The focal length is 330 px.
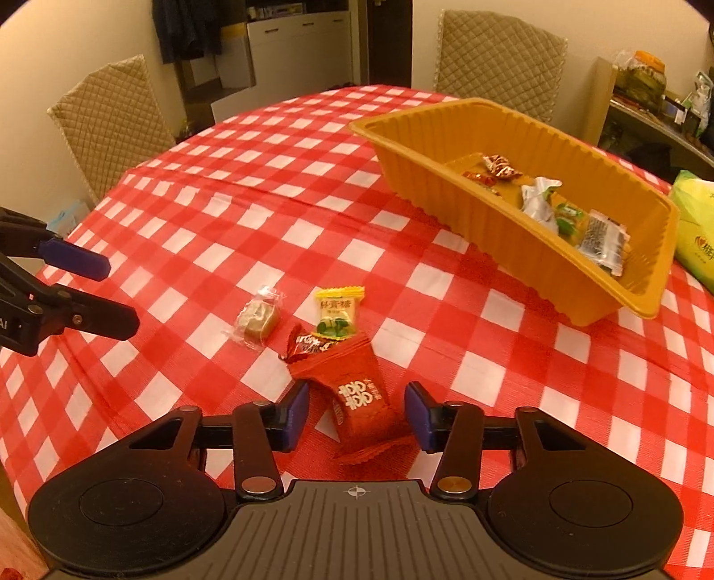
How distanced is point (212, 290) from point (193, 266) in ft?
0.127

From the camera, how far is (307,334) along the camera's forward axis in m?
0.191

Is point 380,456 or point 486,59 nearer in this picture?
point 380,456

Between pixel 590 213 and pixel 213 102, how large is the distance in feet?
7.177

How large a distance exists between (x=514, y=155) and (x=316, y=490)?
1.286 ft

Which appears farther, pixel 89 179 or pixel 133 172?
pixel 89 179

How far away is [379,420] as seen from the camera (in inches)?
5.85

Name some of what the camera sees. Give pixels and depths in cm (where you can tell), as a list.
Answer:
- small red candy (313, 344): 18.3 cm
- orange tray (536, 263): 19.6 cm
- yellow candy (337, 308): 20.6 cm
- clear-wrapped brown candy (259, 317)
- red snack packet (357, 397): 15.2 cm

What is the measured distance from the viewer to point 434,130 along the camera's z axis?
30.8cm

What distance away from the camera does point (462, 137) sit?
335 mm

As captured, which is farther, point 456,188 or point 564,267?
point 456,188

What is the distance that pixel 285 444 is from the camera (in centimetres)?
9.0

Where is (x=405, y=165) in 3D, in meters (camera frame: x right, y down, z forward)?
(0.038, -0.114, 0.246)

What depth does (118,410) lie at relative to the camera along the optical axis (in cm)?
17.0

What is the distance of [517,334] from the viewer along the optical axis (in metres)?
0.198

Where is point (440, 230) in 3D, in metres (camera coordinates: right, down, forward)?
(0.069, -0.064, 0.264)

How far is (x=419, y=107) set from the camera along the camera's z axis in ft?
0.963

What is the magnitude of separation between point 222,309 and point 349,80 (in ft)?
10.672
